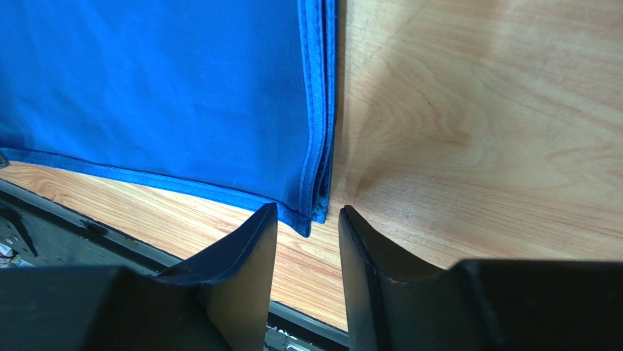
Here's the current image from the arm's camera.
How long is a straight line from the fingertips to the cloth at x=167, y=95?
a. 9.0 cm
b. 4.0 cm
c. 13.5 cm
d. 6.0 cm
a
